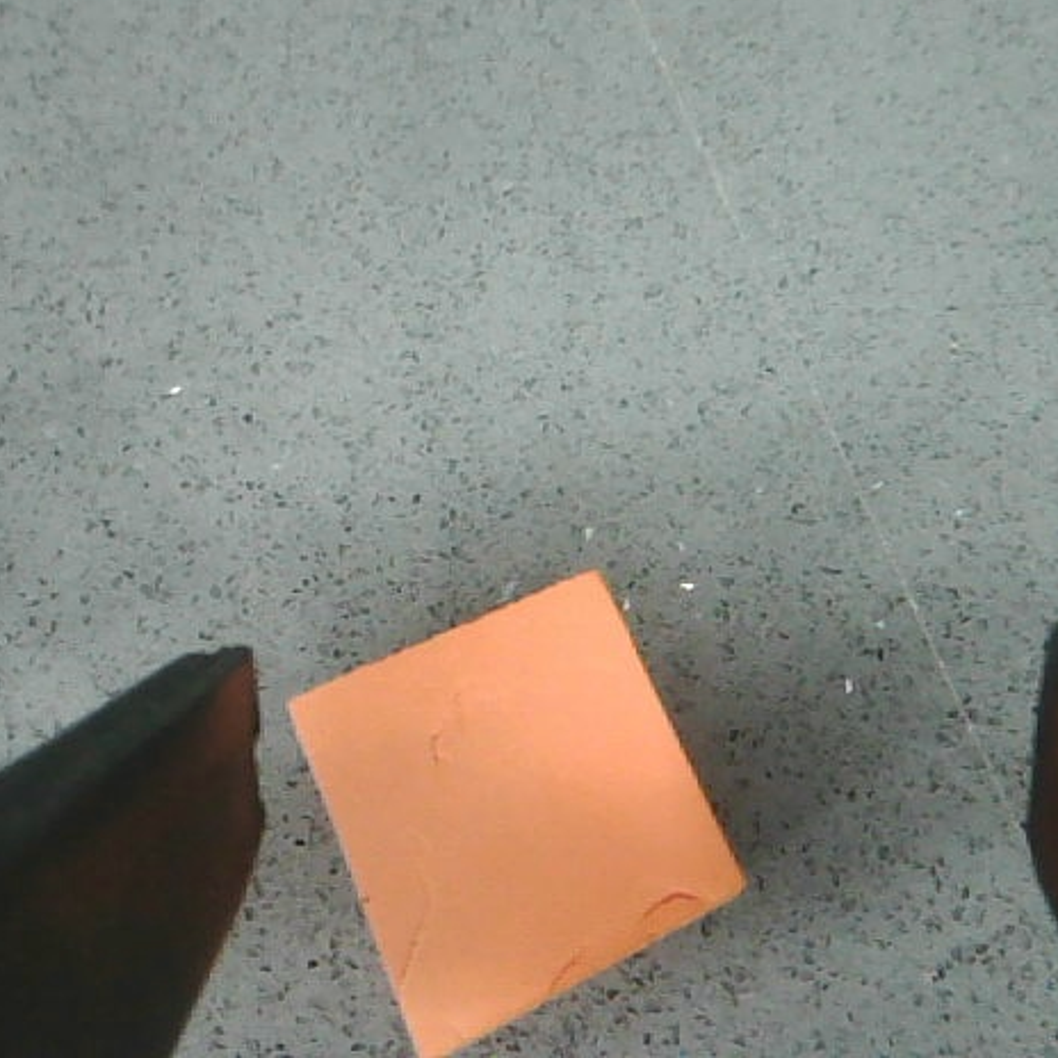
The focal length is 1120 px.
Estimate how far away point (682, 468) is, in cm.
28.6
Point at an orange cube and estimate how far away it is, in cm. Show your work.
Position in the image: (514, 808)
Edge pixels: (428, 639), (588, 980)
Span in pixels = √((588 - 428)² + (980 - 639)²) = 377 px
True span ≈ 6.2 cm
Distance = focal length · true span / span in pixels = 1120 · 6.2 / 377 = 18.4 cm
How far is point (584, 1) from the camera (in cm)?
34.9
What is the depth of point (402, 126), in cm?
32.0
